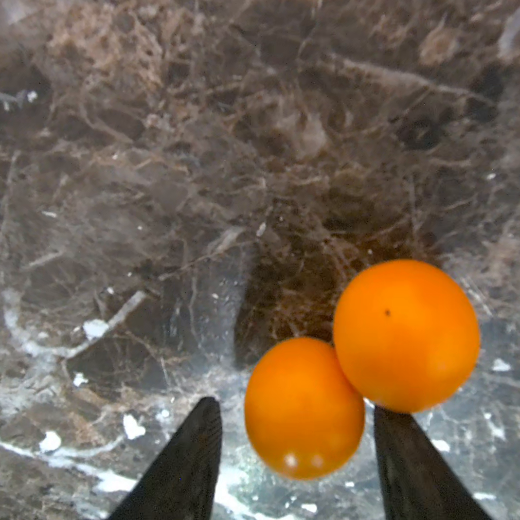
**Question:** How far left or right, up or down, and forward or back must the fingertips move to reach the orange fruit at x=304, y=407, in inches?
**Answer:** 0.0 inches to the right, 0.6 inches up and 0.4 inches back.

